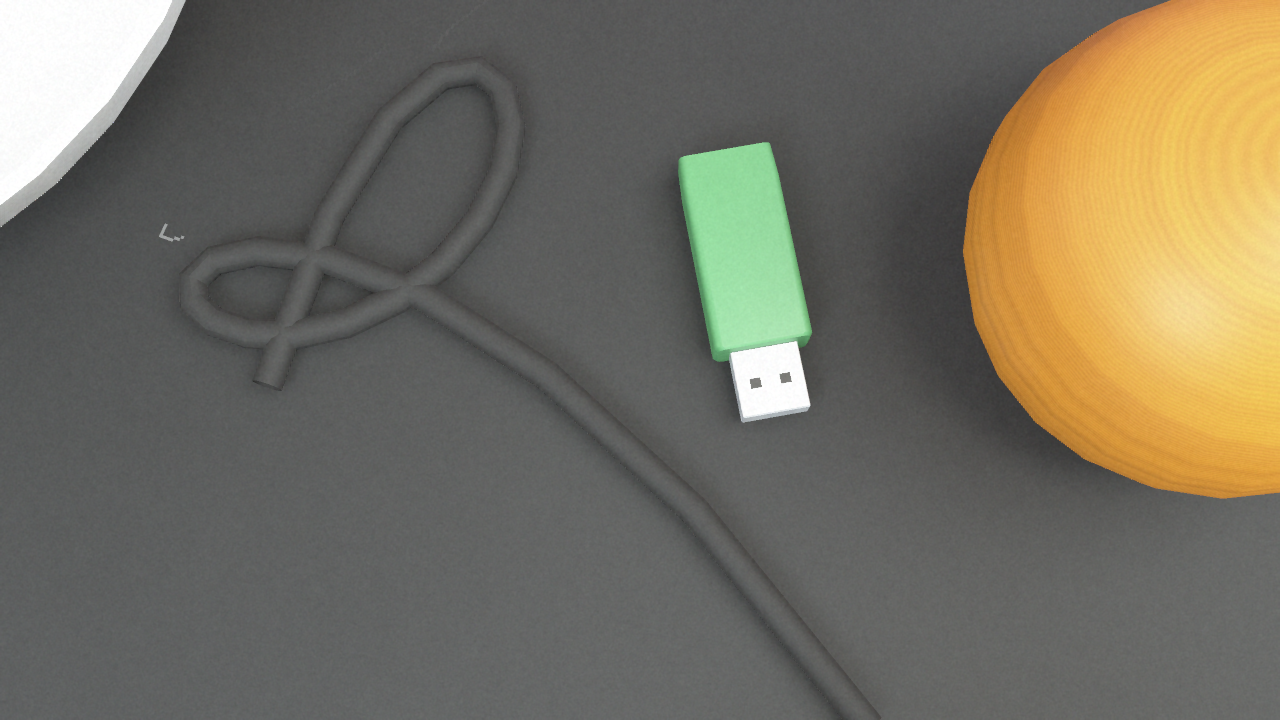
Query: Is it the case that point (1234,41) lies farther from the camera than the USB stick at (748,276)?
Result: no
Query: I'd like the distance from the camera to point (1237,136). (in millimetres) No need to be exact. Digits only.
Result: 193
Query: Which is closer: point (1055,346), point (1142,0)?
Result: point (1055,346)
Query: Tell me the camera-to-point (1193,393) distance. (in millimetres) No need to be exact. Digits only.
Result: 198
